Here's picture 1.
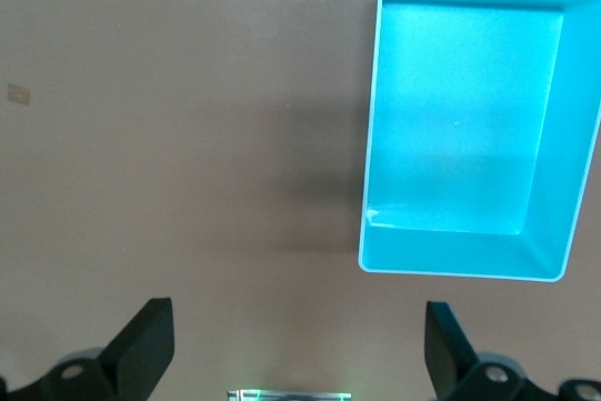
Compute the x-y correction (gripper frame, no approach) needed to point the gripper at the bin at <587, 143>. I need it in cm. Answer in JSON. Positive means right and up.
{"right_cm": 28.7, "up_cm": 3.9}
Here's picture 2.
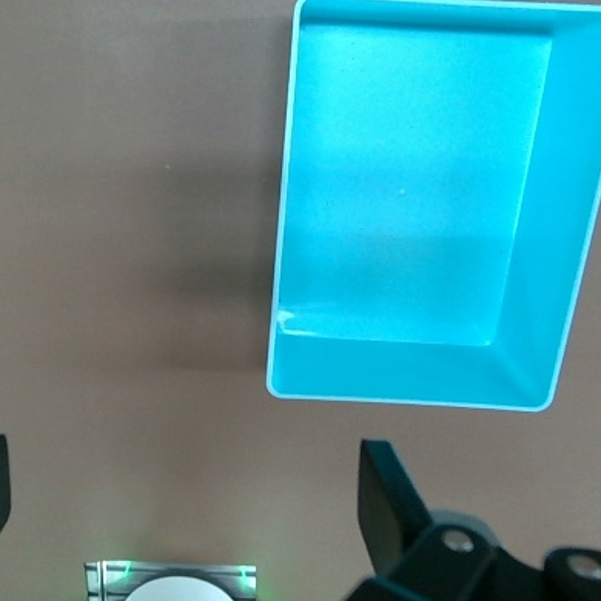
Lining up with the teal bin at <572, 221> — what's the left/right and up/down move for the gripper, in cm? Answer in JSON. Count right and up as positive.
{"right_cm": 28.6, "up_cm": 3.8}
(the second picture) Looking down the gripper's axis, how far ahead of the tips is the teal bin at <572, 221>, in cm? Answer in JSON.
{"result_cm": 30.9}
